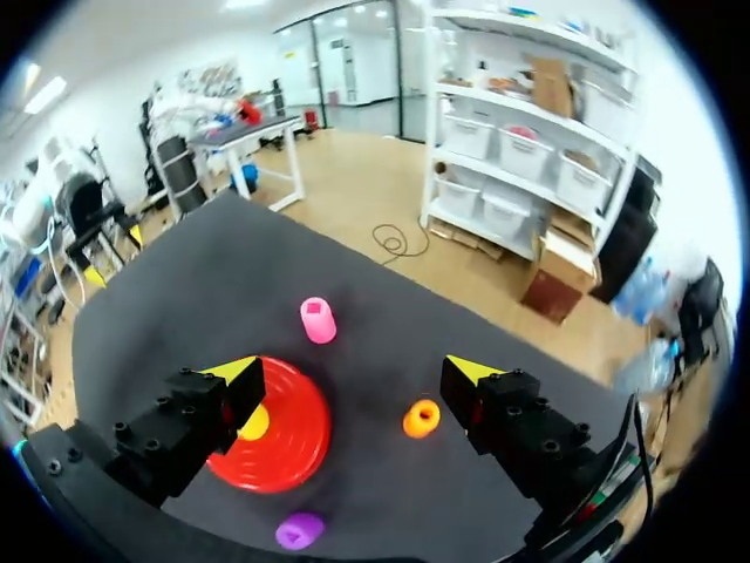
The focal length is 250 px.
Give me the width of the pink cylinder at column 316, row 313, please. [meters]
roughly 0.039 meters
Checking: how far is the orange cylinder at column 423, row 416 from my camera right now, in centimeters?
roughly 21.0 centimeters
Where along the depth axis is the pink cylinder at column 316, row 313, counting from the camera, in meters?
roughly 0.288 meters
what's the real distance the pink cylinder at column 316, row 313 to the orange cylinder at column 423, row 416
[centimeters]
roughly 16.7 centimeters
